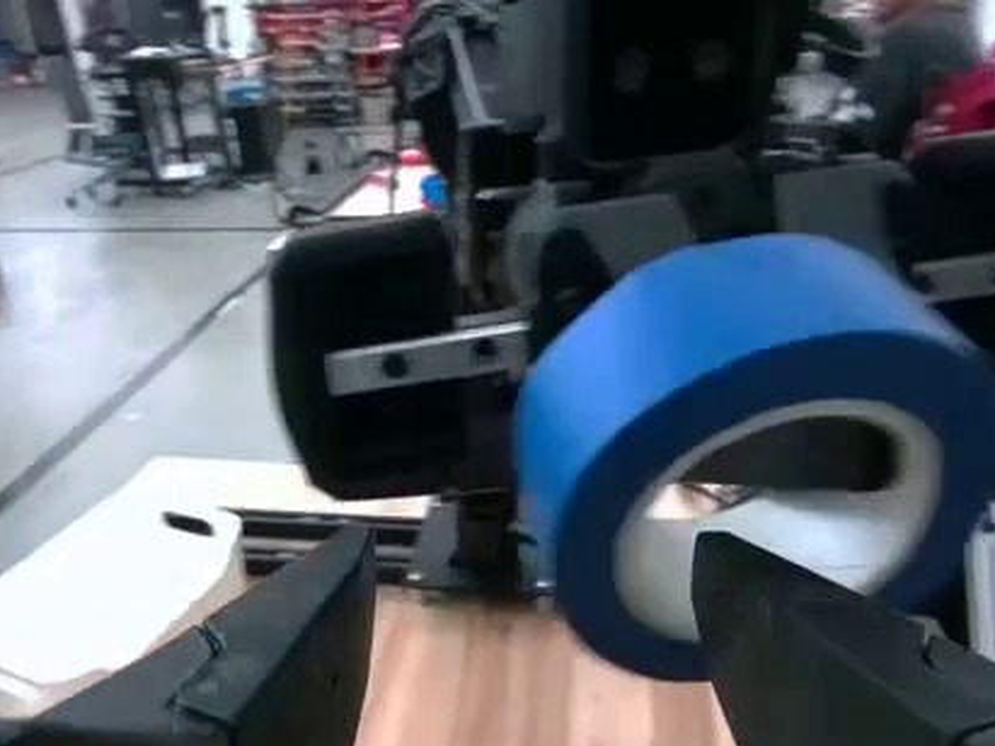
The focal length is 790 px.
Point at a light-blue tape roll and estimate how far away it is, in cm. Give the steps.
Location: (758, 335)
Edges: (526, 519), (988, 365)
Span in pixels = √((988 − 526)² + (519 − 365)²) = 487 px
Real span ≈ 5.9 cm
Distance = focal length × real span ÷ span in pixels = 790 × 5.9 ÷ 487 = 9.6 cm
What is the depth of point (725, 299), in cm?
9.5
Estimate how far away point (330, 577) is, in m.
0.089
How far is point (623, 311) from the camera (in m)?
0.101
